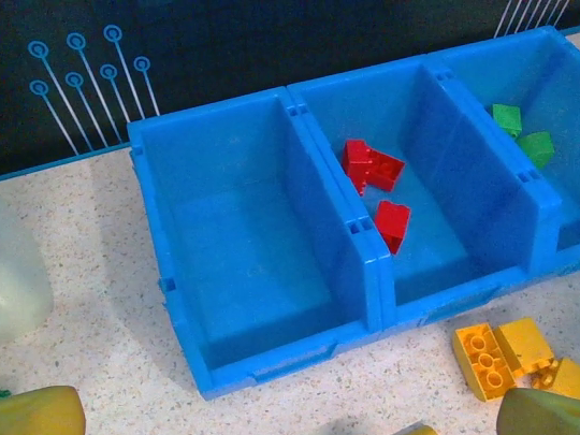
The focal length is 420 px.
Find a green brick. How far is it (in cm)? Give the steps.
Position in the image: (538, 147)
Opposite edges: (530, 134), (549, 159)
Apparent size = √((549 − 530)² + (159 − 134)²) = 31 px
True size ≈ 3.5 cm
Distance from the camera = focal length × true size / apparent size = 420 × 3.5 / 31 = 47.4 cm
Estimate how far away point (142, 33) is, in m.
0.435
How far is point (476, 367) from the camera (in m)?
0.360
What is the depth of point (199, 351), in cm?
29.6
